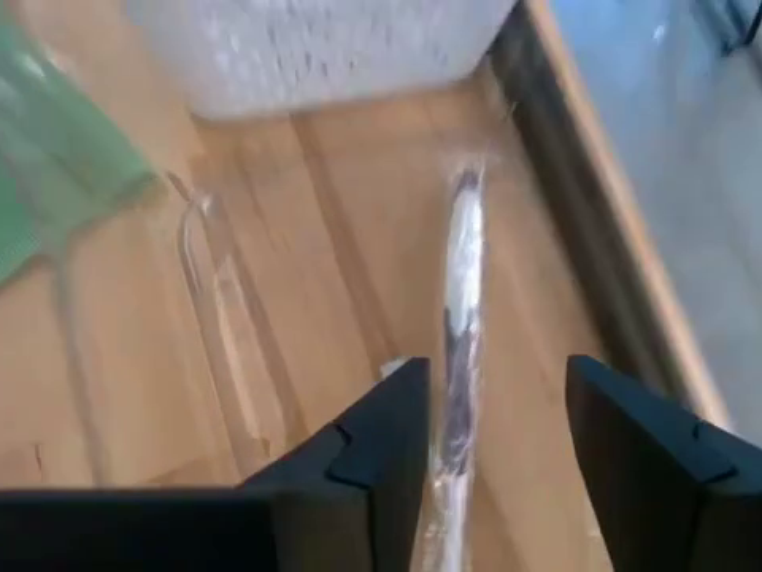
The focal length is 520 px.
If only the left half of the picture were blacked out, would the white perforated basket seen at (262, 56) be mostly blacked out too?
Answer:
yes
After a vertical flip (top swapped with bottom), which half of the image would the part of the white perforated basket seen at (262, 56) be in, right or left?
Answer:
left
